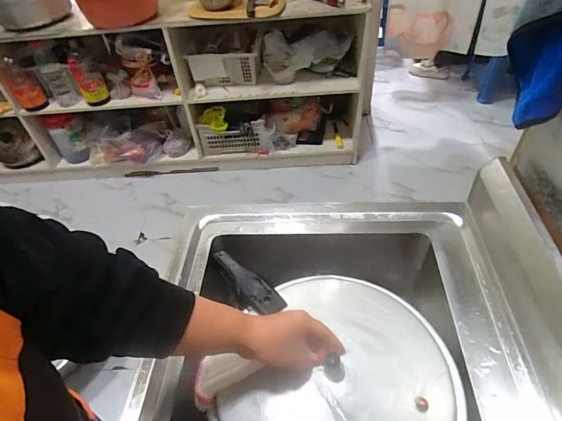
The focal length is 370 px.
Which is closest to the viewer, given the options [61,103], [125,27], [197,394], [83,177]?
[197,394]

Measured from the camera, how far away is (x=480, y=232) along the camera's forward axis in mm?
648

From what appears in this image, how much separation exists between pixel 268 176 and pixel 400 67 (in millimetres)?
1106

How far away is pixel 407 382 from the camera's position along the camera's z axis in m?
0.474

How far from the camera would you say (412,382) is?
1.552ft

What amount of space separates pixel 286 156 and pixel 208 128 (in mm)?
377

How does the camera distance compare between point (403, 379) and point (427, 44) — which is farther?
point (427, 44)

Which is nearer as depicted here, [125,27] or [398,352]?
[398,352]

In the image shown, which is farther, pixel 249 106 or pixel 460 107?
pixel 460 107

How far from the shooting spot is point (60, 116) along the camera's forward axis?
171.9cm

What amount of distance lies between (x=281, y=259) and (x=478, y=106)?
177.0 cm

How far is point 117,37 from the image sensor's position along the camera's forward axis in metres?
1.560

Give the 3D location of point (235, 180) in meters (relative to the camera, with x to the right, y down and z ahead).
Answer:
(-0.221, -0.146, 1.794)

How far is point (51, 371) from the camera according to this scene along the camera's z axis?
313mm

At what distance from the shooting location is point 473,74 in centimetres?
206.5

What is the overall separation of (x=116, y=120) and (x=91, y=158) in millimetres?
239

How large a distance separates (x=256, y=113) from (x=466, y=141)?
101.7 centimetres

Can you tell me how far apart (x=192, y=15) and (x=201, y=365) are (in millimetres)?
1330

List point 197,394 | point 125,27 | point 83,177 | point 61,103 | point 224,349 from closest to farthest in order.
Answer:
1. point 224,349
2. point 197,394
3. point 125,27
4. point 61,103
5. point 83,177

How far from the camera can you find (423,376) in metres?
0.482

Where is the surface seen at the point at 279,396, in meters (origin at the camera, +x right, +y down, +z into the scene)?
(-0.002, 0.235, 0.474)

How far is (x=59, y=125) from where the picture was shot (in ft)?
5.724

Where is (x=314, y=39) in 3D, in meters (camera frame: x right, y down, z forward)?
(0.143, -0.719, 1.576)
